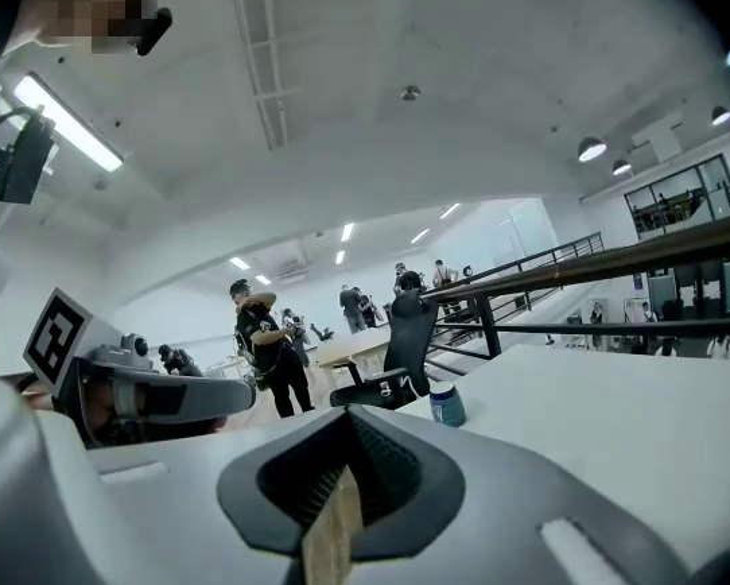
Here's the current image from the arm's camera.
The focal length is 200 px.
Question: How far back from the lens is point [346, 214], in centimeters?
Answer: About 245.2 centimeters

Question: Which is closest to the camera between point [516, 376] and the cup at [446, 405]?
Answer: The cup at [446, 405]

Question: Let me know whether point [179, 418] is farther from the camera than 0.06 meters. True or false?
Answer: True

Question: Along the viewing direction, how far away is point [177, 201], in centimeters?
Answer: About 196.9 centimeters

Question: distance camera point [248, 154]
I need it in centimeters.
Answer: About 219.1 centimeters

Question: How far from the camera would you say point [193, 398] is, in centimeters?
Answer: About 9.8 centimeters

